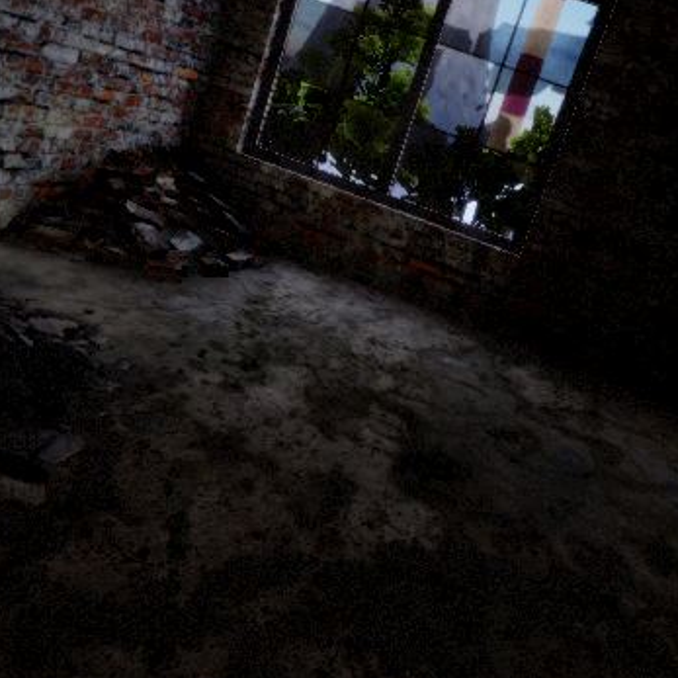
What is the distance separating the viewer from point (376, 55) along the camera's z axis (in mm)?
22263

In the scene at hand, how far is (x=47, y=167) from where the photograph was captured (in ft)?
13.7

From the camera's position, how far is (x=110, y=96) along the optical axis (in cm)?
440

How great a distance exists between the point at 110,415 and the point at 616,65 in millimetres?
4206

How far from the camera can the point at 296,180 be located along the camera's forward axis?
5397mm

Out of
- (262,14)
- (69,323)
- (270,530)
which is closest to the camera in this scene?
(270,530)

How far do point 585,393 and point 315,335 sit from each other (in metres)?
2.06

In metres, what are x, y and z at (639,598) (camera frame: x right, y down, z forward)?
(1.19, 1.02, 2.43)

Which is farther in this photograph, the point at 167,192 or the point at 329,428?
the point at 167,192

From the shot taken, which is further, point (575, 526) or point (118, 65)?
point (118, 65)

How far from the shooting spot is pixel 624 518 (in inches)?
117

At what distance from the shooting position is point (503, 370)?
4.46 m

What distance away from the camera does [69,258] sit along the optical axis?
4066 mm

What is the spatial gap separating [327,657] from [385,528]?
637 millimetres

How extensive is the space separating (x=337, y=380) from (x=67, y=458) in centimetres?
147

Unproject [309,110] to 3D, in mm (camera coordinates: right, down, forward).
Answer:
(-1009, -8263, 22269)

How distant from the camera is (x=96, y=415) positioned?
2644mm

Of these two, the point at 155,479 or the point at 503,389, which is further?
the point at 503,389

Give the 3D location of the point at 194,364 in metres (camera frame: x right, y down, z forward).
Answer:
(-0.67, 0.11, 3.25)

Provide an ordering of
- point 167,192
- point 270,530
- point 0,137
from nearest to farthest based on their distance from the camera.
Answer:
point 270,530 → point 0,137 → point 167,192

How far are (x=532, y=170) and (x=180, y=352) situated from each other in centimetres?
2220

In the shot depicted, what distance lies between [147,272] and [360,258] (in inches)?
74.9

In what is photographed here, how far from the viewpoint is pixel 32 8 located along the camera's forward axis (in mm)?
3533
